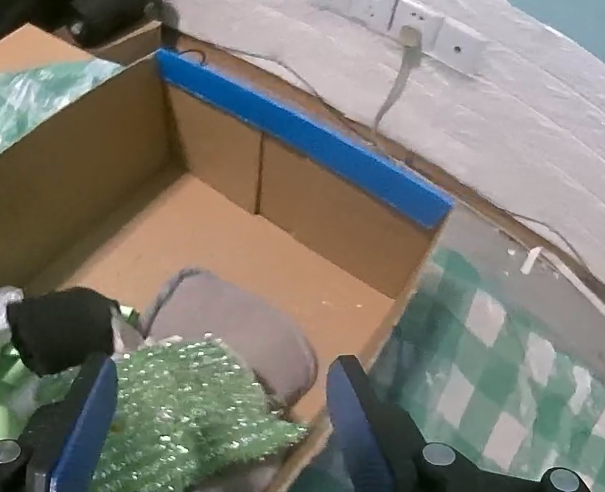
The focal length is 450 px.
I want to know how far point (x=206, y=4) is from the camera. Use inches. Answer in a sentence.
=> In this image, the depth of point (x=206, y=4) is roughly 36.5 inches.
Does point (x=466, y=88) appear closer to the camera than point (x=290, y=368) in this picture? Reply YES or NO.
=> NO
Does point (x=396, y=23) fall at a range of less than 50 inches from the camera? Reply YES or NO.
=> YES
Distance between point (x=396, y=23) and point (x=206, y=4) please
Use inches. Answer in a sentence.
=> Measured point to point, point (x=396, y=23) and point (x=206, y=4) are 18.1 inches apart.
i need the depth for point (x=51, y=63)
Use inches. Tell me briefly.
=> The scene depth at point (x=51, y=63) is 15.2 inches.
